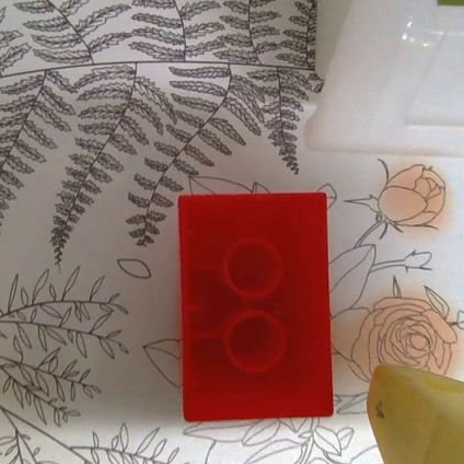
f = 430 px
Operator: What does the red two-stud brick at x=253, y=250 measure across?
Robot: ~0.031 metres
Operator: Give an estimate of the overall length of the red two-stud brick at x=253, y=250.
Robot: ~0.047 metres
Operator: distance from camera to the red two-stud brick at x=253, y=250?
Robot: ~0.092 metres
